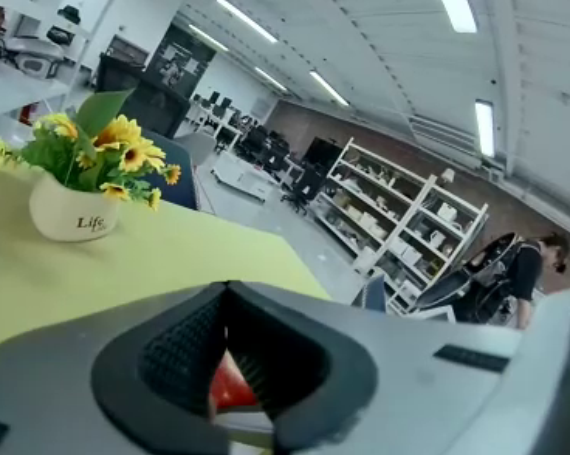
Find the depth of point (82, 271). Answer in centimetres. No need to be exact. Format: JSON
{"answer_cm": 22}

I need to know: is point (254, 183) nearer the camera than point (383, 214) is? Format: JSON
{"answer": true}

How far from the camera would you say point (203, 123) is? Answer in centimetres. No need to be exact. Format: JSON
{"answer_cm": 415}

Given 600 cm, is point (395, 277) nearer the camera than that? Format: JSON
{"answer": true}

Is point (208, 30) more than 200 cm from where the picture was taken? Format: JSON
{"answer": true}

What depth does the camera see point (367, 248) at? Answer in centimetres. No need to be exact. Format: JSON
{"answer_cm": 417}

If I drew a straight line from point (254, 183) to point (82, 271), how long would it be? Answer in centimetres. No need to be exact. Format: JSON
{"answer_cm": 356}

